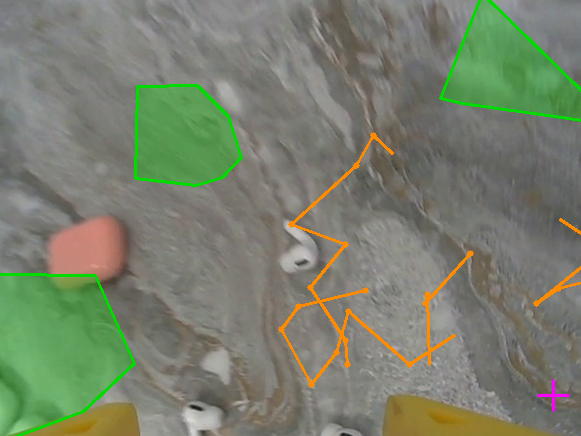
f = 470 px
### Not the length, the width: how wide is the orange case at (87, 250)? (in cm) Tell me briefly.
It's about 6 cm across.

